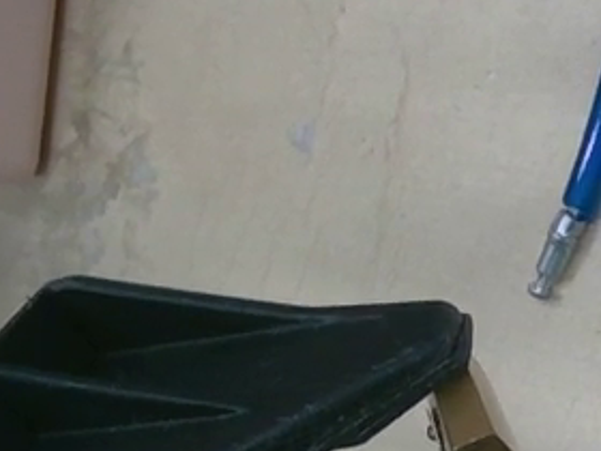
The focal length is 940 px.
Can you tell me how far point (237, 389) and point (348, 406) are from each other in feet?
0.07

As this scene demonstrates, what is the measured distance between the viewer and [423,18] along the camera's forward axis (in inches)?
14.37

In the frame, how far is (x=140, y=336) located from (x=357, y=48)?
0.23 meters

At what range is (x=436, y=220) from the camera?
361 millimetres

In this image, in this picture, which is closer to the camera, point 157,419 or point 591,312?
point 157,419

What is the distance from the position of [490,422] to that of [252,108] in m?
0.30

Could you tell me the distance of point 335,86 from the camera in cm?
39.7

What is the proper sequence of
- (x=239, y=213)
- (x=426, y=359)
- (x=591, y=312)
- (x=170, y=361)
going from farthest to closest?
(x=239, y=213) > (x=591, y=312) > (x=170, y=361) > (x=426, y=359)

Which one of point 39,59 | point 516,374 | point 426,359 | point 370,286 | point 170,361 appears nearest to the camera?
point 426,359

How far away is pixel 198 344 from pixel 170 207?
11.83 inches

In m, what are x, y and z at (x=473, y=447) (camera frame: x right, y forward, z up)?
(0.026, 0.141, -0.034)

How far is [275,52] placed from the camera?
1.388 feet

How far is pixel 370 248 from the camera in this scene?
38.5 centimetres

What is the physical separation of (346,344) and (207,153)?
0.30 meters

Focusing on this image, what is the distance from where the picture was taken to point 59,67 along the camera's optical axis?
534mm

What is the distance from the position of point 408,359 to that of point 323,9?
27.3 centimetres

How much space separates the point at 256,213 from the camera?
43.2 cm

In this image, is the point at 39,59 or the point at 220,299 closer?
the point at 220,299

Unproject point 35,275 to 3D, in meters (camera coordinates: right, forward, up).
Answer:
(-0.138, 0.557, -0.030)

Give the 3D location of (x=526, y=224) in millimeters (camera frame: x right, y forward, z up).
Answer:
(81, 331, 1)

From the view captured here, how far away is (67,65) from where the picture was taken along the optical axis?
53.0 cm

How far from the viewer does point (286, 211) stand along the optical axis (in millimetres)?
419
